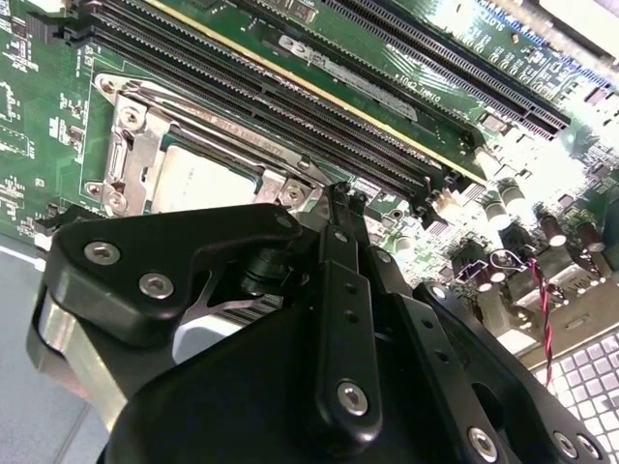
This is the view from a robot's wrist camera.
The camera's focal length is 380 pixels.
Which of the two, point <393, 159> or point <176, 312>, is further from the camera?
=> Point <393, 159>
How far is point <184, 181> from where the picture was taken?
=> 160 mm
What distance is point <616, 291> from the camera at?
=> 150 mm
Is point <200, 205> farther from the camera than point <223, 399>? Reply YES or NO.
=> YES
